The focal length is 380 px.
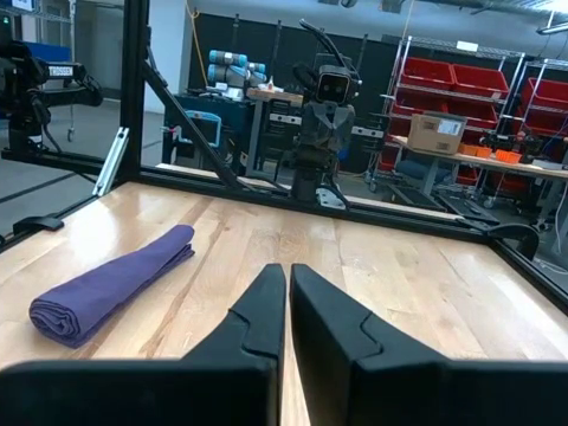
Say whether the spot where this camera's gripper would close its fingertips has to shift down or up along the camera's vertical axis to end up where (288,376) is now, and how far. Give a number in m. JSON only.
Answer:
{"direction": "down", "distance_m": 0.123}

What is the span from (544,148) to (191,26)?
3.25 metres

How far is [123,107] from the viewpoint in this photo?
69.5cm

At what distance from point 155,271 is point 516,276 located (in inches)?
22.12

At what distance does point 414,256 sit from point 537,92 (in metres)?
3.44

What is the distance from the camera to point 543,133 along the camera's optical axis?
11.046 feet

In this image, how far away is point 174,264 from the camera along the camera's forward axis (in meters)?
0.47

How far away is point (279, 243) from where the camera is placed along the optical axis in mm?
601

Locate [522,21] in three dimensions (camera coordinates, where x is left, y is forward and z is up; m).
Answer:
(-2.085, 3.553, 1.680)

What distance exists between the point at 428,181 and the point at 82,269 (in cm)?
270.3

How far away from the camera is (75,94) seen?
83.8cm

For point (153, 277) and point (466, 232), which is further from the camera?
point (466, 232)

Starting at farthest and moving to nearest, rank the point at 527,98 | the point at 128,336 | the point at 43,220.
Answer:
the point at 527,98 > the point at 43,220 > the point at 128,336

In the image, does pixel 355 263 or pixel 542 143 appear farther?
pixel 542 143

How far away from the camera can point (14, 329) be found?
31.6 cm

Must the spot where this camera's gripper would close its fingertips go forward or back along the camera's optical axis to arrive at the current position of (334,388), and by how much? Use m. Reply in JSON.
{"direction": "back", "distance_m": 0.041}

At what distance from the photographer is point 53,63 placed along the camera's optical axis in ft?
2.58

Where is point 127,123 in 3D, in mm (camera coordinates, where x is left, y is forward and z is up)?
(297, 704, 169)

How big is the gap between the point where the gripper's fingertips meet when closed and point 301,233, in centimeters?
54.5

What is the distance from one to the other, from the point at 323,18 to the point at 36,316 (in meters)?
3.90

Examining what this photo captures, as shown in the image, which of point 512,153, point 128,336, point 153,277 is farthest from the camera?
point 512,153

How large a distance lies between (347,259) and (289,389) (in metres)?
0.29

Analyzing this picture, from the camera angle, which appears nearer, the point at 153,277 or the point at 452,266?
the point at 153,277

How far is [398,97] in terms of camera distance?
11.447ft

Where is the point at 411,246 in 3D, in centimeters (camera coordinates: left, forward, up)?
(-21.9, 69.1, -5.9)

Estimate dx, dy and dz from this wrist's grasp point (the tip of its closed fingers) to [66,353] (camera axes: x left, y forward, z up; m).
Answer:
(0.181, 0.193, -0.098)

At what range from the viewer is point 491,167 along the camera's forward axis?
252.5 centimetres
